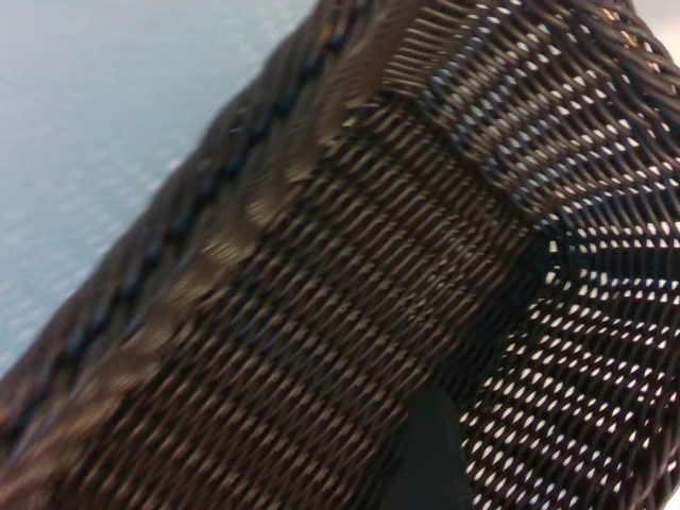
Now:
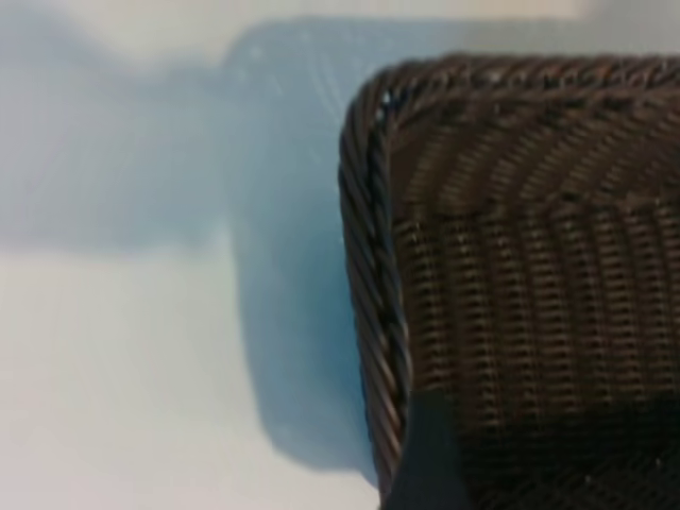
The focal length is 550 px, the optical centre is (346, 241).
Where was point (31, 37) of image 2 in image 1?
out of view
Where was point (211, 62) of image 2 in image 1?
out of view
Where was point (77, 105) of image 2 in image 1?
out of view
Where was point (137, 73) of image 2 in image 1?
out of view
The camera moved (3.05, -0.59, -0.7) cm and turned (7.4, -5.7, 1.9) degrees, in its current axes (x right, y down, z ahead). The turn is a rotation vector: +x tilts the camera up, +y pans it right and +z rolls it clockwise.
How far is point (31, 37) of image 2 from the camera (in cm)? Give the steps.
In image 1: out of view, so can't triangulate
Depth by eye ≈ 26.0 cm
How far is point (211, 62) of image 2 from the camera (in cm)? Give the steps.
In image 1: out of view, so can't triangulate
Depth by eye ≈ 28.5 cm
